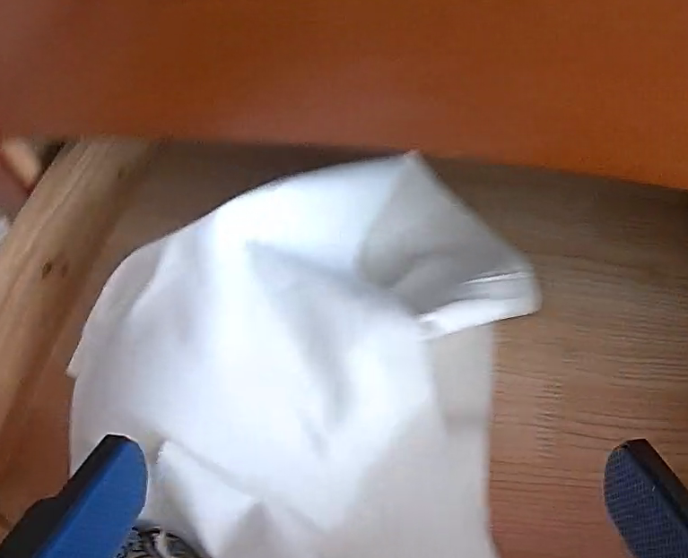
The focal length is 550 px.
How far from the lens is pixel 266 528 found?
0.572 ft

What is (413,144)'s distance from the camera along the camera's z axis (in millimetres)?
177

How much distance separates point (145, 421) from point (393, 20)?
15.7 centimetres

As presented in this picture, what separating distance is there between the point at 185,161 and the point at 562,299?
0.245m

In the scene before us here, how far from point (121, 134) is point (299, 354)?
0.118m

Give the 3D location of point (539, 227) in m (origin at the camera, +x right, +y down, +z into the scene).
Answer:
(0.103, -0.027, 0.278)

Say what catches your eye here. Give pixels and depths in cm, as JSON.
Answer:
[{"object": "open drawer", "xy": [613, 364], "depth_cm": 23.2}, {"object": "crumpled white garment", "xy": [307, 409], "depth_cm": 20.5}]

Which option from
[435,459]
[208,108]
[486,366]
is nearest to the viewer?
[208,108]

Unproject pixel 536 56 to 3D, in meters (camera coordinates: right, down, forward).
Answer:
(0.052, -0.061, 0.135)

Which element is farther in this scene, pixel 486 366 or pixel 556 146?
pixel 486 366

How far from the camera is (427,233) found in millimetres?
269

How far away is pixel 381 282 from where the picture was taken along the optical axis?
26.6cm

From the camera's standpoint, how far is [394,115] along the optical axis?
169 millimetres

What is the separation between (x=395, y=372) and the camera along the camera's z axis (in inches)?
8.27

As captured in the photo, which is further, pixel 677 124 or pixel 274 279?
pixel 274 279

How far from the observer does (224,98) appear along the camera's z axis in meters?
0.182

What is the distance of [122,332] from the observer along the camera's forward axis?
211 mm

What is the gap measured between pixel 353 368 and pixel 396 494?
0.053 metres
